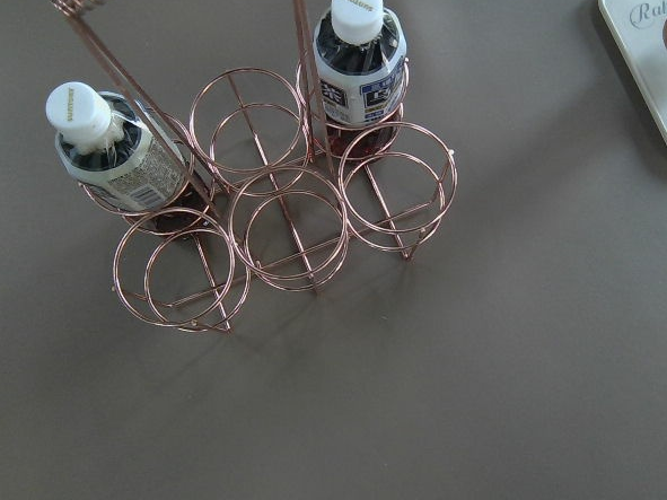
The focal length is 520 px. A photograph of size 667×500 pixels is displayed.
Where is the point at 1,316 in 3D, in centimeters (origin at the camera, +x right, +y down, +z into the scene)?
(-30.7, 6.2, 49.0)

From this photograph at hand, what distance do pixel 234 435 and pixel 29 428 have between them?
18.2 centimetres

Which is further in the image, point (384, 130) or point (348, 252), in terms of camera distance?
point (348, 252)

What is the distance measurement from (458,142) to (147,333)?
34.4cm

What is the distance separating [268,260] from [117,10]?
319 millimetres

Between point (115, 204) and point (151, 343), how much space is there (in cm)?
15.7

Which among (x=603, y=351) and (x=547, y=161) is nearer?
(x=603, y=351)

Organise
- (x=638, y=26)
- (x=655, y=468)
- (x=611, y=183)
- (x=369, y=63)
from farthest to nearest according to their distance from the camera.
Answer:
1. (x=638, y=26)
2. (x=611, y=183)
3. (x=655, y=468)
4. (x=369, y=63)

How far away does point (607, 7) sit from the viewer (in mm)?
534

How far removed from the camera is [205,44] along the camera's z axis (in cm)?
54.8

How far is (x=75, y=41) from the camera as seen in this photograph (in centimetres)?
55.6

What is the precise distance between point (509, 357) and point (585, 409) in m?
0.076

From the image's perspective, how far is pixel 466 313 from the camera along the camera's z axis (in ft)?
1.548

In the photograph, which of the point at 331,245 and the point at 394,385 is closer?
the point at 394,385

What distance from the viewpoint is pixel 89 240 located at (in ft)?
1.652

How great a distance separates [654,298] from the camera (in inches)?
18.40

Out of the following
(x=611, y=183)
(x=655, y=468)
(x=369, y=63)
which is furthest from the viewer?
(x=611, y=183)

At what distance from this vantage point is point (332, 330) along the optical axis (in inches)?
18.64

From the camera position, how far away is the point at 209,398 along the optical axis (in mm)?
464

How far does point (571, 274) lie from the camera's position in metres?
0.476

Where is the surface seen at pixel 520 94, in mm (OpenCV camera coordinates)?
(186, -155, 520)

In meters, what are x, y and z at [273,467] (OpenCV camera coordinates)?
(-0.051, 0.187, 0.448)

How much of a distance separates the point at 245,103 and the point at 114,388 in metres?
0.298
